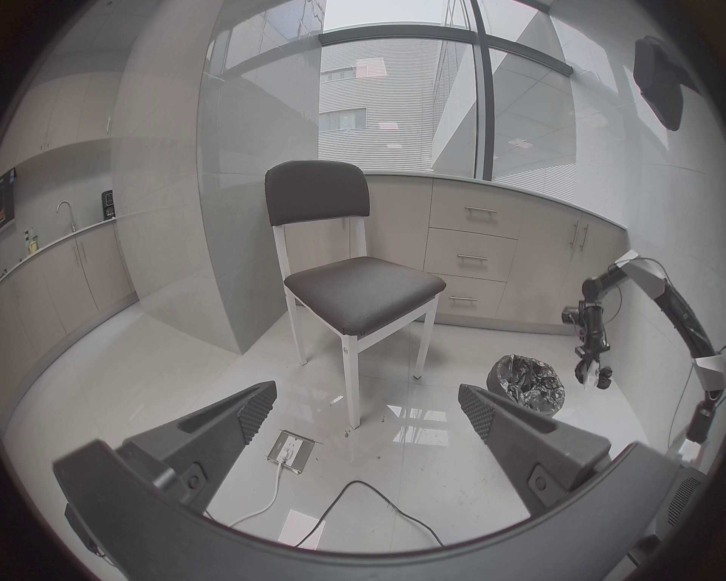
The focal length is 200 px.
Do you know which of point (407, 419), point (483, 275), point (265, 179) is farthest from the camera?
point (483, 275)

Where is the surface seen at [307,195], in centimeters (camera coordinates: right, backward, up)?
(-17.6, -56.3, 30.2)

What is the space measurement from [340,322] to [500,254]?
0.87m

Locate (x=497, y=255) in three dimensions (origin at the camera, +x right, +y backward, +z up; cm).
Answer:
(65.6, -83.3, 17.5)

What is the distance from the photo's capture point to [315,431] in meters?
0.56

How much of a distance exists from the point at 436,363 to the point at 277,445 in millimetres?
727

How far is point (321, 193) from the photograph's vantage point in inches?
23.38

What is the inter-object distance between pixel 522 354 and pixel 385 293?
957mm

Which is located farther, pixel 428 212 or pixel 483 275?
pixel 483 275

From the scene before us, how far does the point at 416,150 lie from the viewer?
1163 mm

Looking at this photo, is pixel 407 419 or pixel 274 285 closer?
pixel 407 419

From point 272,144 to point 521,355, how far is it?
1717 mm

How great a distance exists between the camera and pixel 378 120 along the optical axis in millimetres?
1105

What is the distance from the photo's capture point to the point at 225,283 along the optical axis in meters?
0.71

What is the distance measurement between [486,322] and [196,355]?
1.63m

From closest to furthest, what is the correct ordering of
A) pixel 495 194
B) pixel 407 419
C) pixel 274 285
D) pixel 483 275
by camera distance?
pixel 407 419
pixel 495 194
pixel 483 275
pixel 274 285

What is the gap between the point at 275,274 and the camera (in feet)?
3.50

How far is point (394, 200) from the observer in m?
0.84

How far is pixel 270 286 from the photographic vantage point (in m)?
1.02

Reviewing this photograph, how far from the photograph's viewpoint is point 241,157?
25.03 inches

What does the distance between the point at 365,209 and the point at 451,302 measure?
0.66m

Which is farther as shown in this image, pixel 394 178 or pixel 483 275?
pixel 483 275

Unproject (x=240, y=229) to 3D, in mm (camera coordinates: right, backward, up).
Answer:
(-535, -744, 270)
